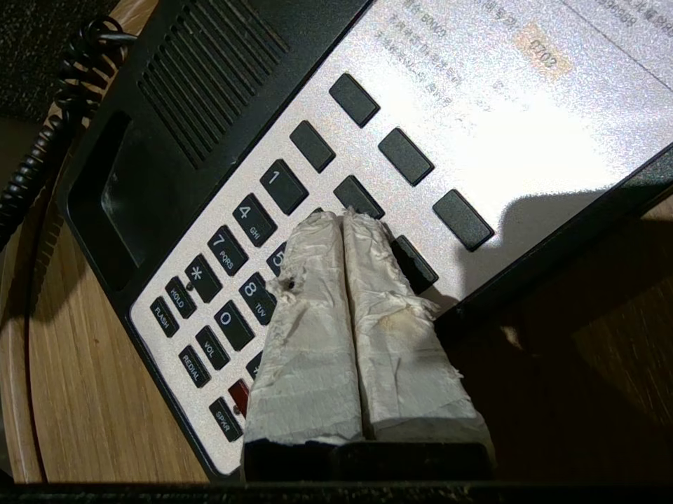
For this image, determine the depth of pixel (184,252). (Unit: inches)

6 inches

Roughly how far is pixel (336,46) from pixel (659,360) in the actual scene, in inches?

5 inches

Which is the more distant of pixel (171,367) and pixel (659,360)?

pixel (171,367)

